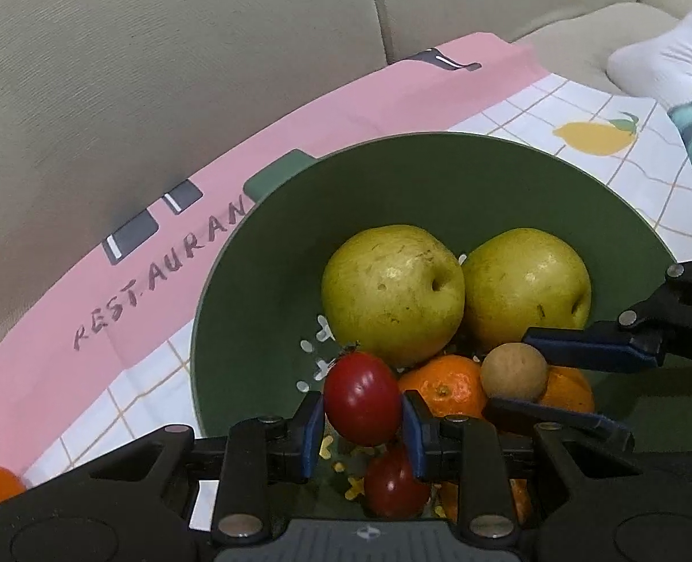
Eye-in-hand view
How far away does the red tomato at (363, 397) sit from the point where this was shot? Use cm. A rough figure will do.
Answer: 14 centimetres.
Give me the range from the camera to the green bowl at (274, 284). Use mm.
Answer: 184 millimetres.
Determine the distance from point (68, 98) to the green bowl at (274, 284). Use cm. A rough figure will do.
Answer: 22 centimetres.
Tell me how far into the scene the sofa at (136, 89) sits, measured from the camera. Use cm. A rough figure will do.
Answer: 26 centimetres.
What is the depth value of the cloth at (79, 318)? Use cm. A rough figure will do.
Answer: 25 centimetres.
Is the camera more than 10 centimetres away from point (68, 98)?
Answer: Yep.
